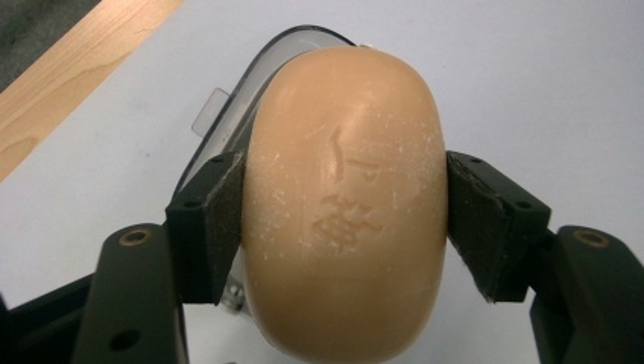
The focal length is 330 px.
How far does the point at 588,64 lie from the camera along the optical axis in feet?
0.660

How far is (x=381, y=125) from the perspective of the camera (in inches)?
3.32

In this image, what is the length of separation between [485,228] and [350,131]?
40mm

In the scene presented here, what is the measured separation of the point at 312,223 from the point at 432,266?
35 millimetres

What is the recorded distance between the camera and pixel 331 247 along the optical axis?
0.253 ft

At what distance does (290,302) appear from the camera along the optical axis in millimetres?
80

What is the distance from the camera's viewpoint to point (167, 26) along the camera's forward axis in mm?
207

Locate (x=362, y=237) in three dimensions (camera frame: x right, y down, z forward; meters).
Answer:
(0.009, 0.013, 0.078)

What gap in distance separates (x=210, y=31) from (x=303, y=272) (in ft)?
0.610

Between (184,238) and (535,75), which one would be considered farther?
(535,75)

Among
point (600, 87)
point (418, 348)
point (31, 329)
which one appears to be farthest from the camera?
point (600, 87)

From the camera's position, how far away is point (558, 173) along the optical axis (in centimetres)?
19.0

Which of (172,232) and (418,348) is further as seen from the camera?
(418,348)

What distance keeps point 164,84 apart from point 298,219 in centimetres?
16.7

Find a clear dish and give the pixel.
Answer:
(227, 129)

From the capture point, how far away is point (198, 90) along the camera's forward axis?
0.656ft

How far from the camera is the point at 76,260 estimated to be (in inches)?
7.19

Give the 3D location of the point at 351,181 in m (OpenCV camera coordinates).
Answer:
(0.007, 0.000, 0.079)
